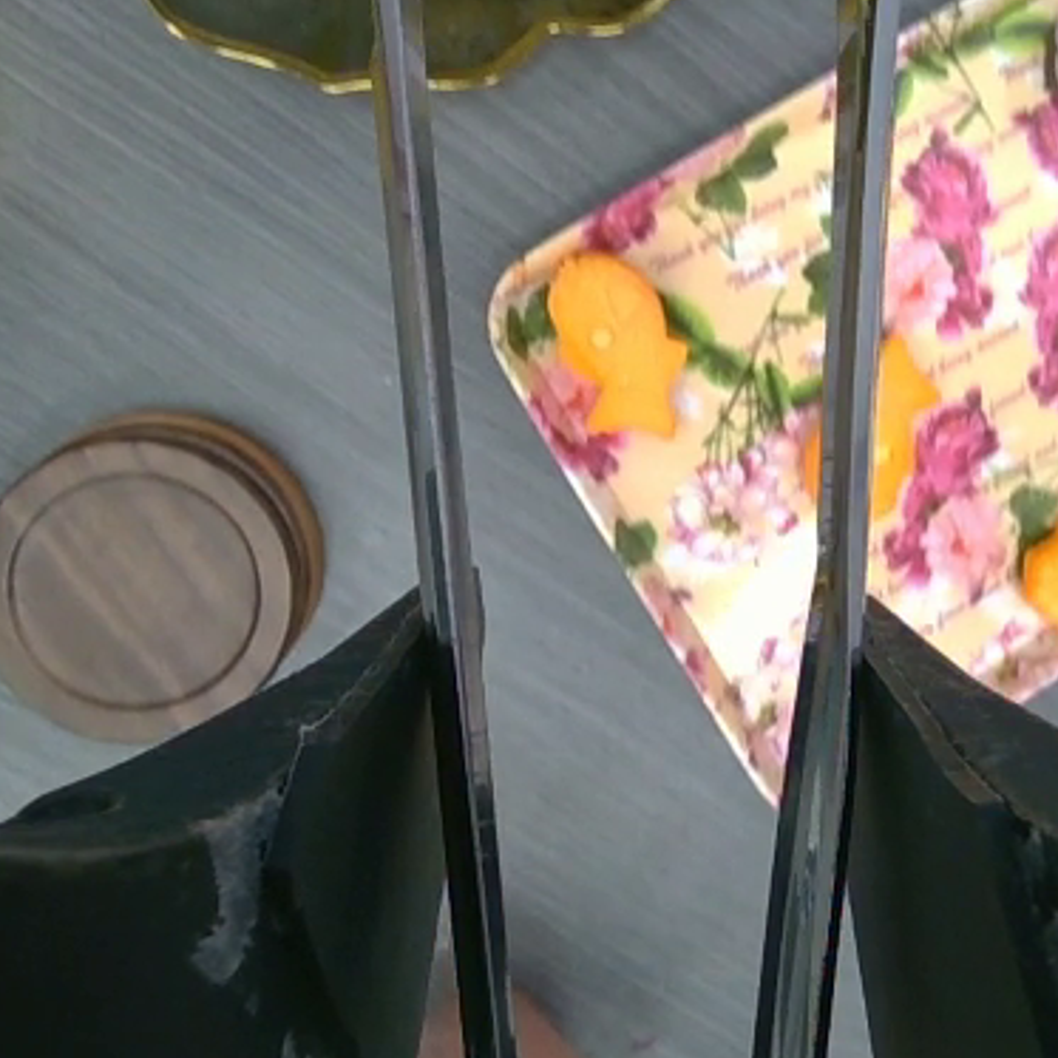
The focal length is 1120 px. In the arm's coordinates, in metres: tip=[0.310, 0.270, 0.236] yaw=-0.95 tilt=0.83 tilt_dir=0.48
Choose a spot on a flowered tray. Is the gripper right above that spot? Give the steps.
Flowered tray: at (1039, 208)
Where the gripper would land: (563, 496)
Offset right in the image ≈ 0.160 m
Offset up in the image ≈ 0.097 m
Image right, in the arm's axes = (cos(yaw), sin(yaw)) = (cos(-0.95), sin(-0.95)) = (0.582, -0.813)
Image up, in the arm's axes = (-sin(yaw), cos(yaw)) = (0.813, 0.582)
Move = offset right * image right + offset up * image up = 0.160 * (0.582, -0.813) + 0.097 * (0.813, 0.582) = (0.172, -0.074) m
New position = tip + move = (0.310, 0.270) + (0.172, -0.074) = (0.482, 0.196) m
Length of the move = sqrt(0.172^2 + (-0.074)^2) = 0.187 m
Lined up (within 0.02 m)? 0.187 >= 0.02, so no
